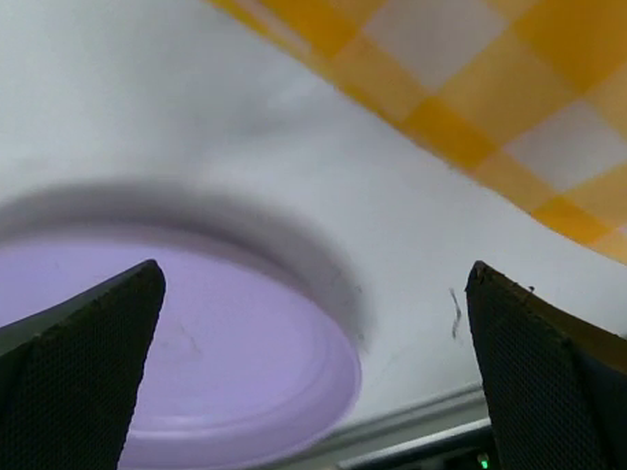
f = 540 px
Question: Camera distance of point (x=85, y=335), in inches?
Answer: 4.2 inches

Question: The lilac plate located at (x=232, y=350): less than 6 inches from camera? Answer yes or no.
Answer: no

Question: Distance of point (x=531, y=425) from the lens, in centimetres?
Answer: 10.0 centimetres

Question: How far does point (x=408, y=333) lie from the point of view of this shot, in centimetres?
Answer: 27.4 centimetres

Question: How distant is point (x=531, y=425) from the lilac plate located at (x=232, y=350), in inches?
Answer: 7.8 inches

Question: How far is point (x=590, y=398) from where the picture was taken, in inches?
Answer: 3.0 inches

